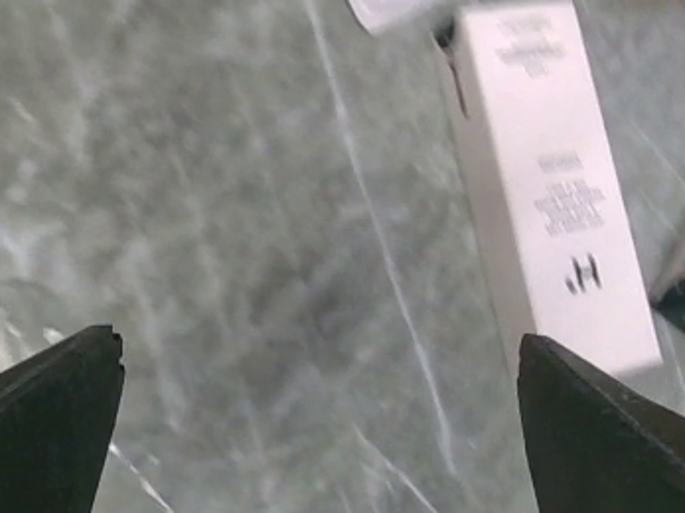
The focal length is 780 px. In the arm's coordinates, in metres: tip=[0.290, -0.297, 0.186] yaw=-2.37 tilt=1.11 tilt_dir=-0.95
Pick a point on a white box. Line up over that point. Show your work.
White box: pixel (530, 129)
Going straight down, the gripper lands at: (206, 381)
Offset right in the picture ~ 0.125 m
Offset up in the picture ~ 0.107 m
Picture right, in the arm's axes = (cos(yaw), sin(yaw)) = (cos(-2.37), sin(-2.37)) = (-0.717, -0.697)
Picture up, in the arm's axes = (-sin(yaw), cos(yaw)) = (0.697, -0.717)
Move = offset right * picture right + offset up * picture up = 0.125 * (-0.717, -0.697) + 0.107 * (0.697, -0.717) = (-0.015, -0.164) m
Target = tip + move = (0.290, -0.297) + (-0.015, -0.164) = (0.275, -0.461) m
Length of the move = sqrt((-0.015)**2 + (-0.164)**2) = 0.165 m
Lined up before the move (within 0.02 m)? 0.165 >= 0.02, so no
